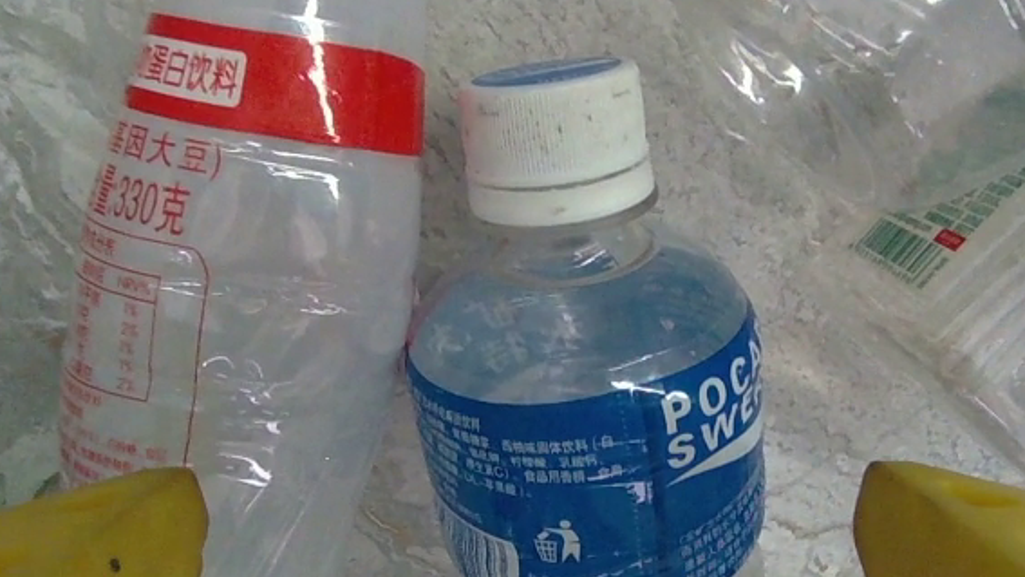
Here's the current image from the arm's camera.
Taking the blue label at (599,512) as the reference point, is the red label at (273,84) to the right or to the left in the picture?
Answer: left
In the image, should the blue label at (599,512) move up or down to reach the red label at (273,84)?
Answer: up
